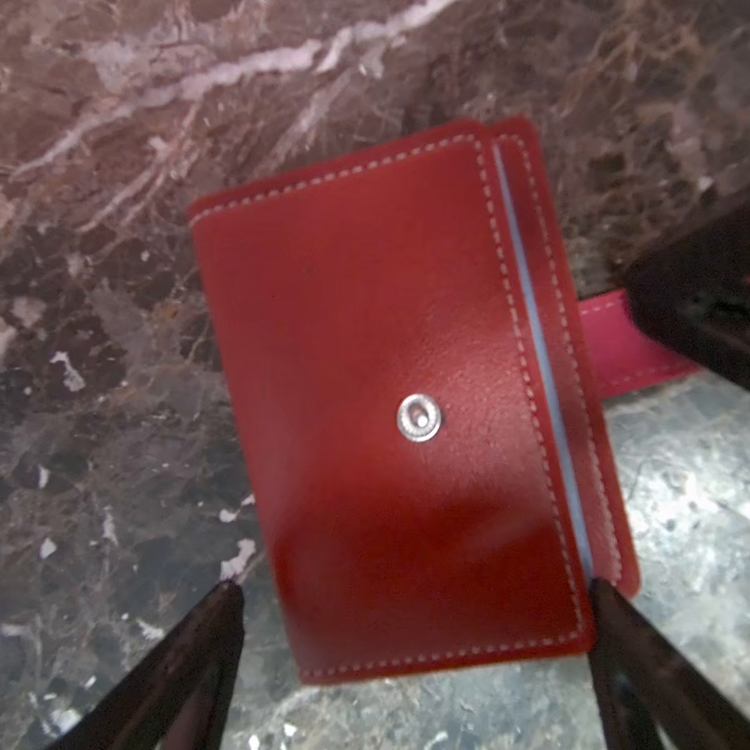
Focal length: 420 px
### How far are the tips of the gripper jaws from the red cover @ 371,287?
approx. 0.066 m

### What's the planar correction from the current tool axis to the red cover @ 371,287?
left by 0.008 m, up by 0.062 m

